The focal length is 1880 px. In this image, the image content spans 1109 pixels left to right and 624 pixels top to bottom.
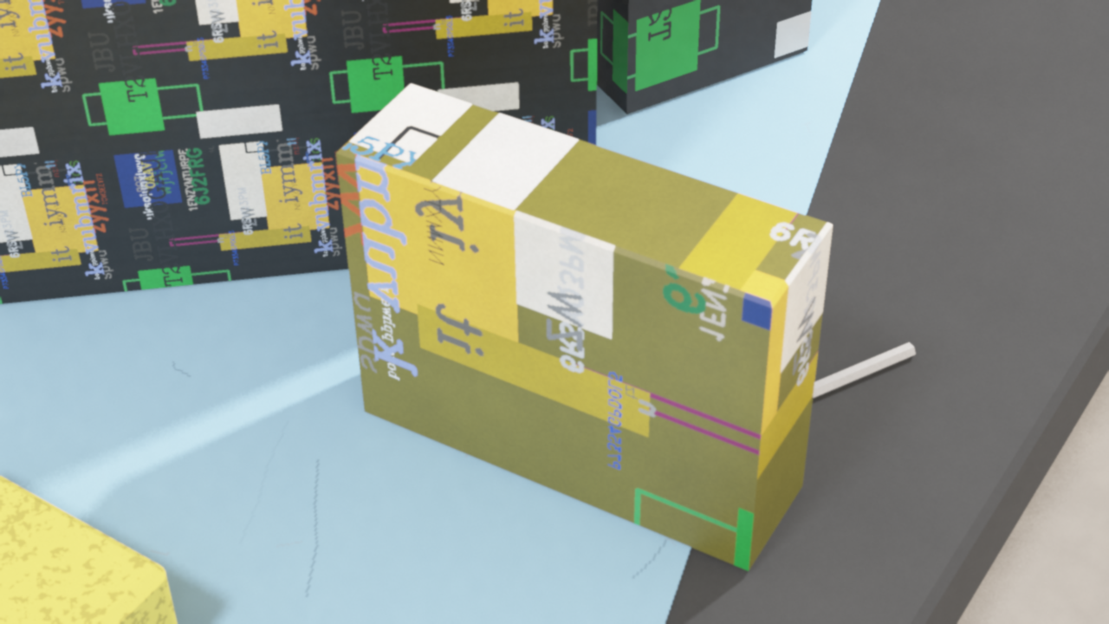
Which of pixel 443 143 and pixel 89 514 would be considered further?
pixel 89 514

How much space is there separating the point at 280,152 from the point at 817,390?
0.129m

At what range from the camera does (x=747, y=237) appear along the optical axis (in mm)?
339

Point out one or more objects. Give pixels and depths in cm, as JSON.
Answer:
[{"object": "box", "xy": [585, 318], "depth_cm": 35.2}]

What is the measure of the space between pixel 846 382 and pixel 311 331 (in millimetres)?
121

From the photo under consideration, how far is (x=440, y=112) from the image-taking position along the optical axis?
0.368 metres

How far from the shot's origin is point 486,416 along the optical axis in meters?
0.386

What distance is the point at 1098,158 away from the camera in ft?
1.552

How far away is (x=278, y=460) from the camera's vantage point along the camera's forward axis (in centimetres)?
39.7

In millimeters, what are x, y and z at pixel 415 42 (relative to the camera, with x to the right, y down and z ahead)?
(-30, -58, 403)

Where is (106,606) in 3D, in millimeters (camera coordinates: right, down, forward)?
(-80, 53, 336)

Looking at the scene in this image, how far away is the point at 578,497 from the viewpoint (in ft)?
1.267

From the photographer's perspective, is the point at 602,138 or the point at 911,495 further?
the point at 602,138

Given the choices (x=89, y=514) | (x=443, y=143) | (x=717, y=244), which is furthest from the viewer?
(x=89, y=514)

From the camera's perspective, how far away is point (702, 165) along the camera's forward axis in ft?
1.547

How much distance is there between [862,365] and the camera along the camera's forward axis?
1.357ft

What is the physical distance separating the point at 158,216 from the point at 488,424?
0.095 metres

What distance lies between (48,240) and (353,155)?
10.1cm
